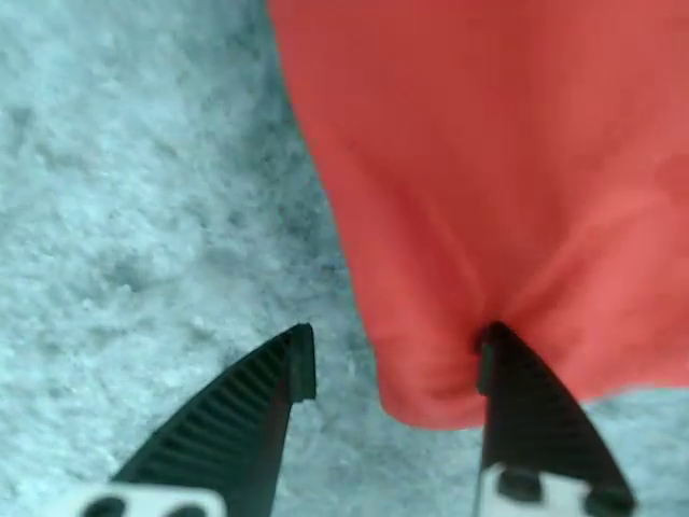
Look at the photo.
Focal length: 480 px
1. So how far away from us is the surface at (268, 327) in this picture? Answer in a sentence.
Seen from the camera, the surface at (268, 327) lies at a depth of 14.7 cm.
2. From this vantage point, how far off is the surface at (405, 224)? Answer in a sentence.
The camera is separated from the surface at (405, 224) by 11.6 cm.
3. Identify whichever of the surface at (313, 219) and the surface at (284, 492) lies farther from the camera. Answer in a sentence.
Depth comparison of the surface at (313, 219) and the surface at (284, 492): the farther is the surface at (284, 492).
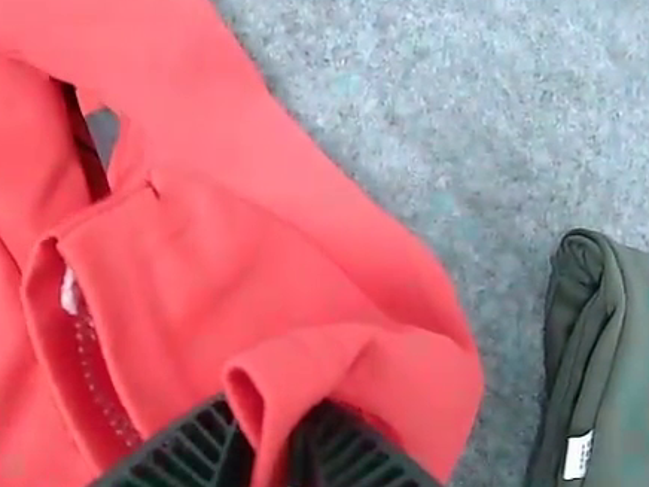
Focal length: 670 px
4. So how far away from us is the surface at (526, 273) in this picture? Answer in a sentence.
Seen from the camera, the surface at (526, 273) lies at a depth of 25.5 cm.
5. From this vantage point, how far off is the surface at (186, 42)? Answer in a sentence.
The camera is separated from the surface at (186, 42) by 20.4 cm.
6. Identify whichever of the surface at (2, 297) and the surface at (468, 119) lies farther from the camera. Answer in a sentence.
Depth comparison of the surface at (2, 297) and the surface at (468, 119): the farther is the surface at (468, 119).
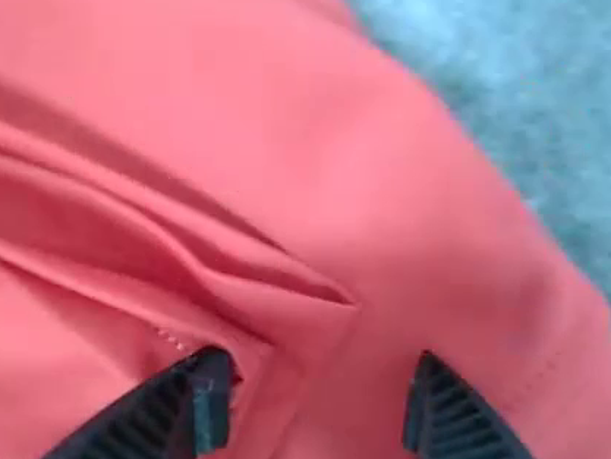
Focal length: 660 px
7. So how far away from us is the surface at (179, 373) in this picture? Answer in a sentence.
Seen from the camera, the surface at (179, 373) lies at a depth of 11.7 cm.
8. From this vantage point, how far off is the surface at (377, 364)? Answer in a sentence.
The camera is separated from the surface at (377, 364) by 13.3 cm.
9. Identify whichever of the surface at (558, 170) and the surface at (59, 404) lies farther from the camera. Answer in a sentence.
Depth comparison of the surface at (558, 170) and the surface at (59, 404): the farther is the surface at (558, 170).
